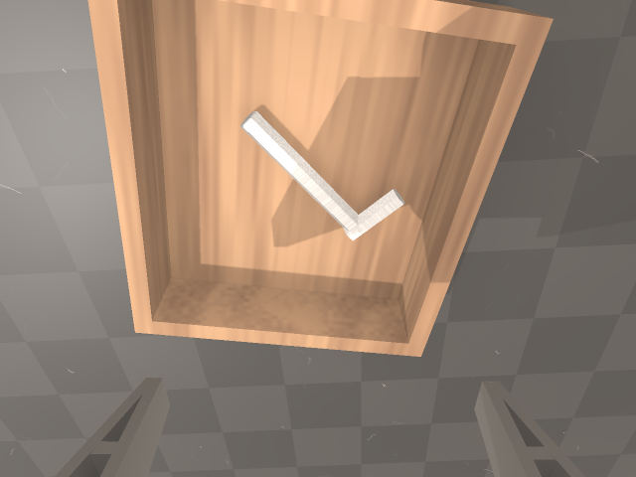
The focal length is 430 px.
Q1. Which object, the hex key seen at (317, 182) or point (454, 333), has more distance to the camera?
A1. Point (454, 333), by depth.

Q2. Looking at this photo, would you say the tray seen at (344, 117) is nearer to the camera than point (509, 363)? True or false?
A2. True.

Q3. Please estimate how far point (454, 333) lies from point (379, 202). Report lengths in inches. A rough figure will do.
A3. It comes to 3 inches.

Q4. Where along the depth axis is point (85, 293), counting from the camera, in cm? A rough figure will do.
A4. I'd estimate 16 centimeters.

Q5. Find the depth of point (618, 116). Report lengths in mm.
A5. I'd say 126 millimeters.

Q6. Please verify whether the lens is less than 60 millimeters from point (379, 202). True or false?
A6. False.

